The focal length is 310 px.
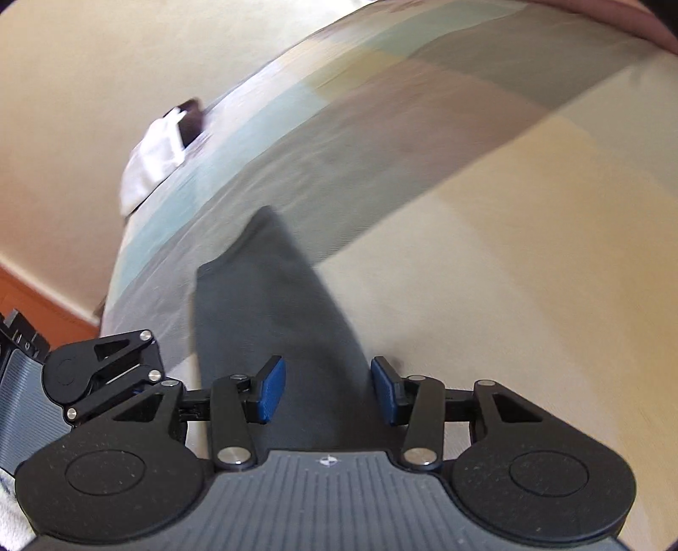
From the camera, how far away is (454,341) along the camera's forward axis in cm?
14.5

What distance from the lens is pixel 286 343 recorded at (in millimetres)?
178

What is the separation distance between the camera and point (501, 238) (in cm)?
15.3

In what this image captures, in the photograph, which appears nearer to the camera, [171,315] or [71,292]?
[171,315]

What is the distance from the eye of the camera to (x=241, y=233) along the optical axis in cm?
28.9

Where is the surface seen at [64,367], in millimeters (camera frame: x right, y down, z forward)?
(-161, 46, 139)

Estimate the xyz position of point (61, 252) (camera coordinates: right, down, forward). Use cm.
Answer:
(-166.8, -24.7, 144.2)

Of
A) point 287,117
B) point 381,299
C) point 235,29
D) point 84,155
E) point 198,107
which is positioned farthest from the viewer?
point 84,155

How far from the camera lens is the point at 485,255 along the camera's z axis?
0.15 metres

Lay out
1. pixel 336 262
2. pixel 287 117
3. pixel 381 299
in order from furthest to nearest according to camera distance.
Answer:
1. pixel 287 117
2. pixel 336 262
3. pixel 381 299

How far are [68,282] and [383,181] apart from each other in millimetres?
2282

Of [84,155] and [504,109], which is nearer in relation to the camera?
[504,109]

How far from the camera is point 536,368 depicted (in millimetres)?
117

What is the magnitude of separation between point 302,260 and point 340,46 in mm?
508

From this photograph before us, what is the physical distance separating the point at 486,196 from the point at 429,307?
0.260ft

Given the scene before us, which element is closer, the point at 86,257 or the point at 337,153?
the point at 337,153

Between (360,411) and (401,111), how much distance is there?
0.846 feet

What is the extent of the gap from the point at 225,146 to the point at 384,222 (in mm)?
396

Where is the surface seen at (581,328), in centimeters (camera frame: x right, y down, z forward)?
(11.7, 1.7, 11.1)

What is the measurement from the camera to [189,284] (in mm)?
308

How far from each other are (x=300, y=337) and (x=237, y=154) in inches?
13.81

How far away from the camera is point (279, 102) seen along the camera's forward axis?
0.45 meters

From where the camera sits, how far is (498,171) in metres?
0.17
